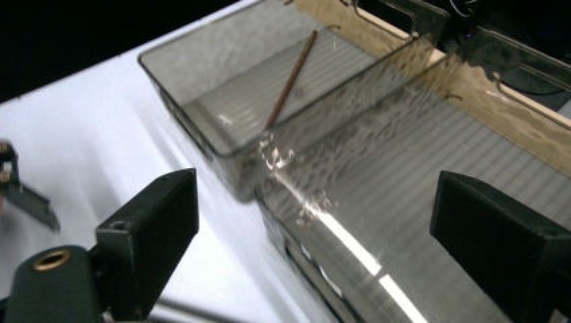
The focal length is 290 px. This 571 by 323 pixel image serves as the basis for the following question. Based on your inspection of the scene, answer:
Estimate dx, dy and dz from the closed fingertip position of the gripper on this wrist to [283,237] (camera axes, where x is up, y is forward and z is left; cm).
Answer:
(-4.1, 7.0, 1.0)

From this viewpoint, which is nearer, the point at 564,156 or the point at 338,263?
the point at 338,263

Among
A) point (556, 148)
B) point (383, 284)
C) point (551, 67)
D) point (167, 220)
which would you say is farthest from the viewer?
point (556, 148)

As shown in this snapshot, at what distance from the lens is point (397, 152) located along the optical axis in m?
0.282

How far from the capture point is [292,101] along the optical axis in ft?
1.079

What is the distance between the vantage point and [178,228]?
8.2 centimetres

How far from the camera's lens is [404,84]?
22.9 centimetres

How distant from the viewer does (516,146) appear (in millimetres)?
278

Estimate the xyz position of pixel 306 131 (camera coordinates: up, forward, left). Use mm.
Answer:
(25, 242, -17)

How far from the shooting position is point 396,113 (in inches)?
10.15

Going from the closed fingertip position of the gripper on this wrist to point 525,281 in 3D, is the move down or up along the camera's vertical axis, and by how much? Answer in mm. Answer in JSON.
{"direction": "down", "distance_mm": 20}

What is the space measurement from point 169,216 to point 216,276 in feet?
0.562

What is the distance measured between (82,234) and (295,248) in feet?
0.676

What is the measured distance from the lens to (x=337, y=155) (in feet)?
0.778

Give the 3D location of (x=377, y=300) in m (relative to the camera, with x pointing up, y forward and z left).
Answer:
(-0.101, 0.212, -0.067)

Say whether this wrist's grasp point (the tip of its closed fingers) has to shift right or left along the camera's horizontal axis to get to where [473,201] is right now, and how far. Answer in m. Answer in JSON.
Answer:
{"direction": "right", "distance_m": 0.042}

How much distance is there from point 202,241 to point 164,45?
0.615ft

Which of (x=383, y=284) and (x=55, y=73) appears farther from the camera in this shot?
(x=55, y=73)

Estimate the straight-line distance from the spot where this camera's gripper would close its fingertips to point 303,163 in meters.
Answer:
0.094

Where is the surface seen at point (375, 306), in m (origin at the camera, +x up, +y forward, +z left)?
(-0.104, 0.209, -0.065)

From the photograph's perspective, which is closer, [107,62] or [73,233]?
[73,233]

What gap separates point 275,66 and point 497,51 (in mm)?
229

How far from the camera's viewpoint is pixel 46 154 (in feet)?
1.018

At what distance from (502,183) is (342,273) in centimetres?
16.6

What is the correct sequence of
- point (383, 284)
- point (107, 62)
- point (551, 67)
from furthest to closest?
point (107, 62)
point (551, 67)
point (383, 284)

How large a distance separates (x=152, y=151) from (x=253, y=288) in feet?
0.578

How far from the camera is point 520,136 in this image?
0.908 ft
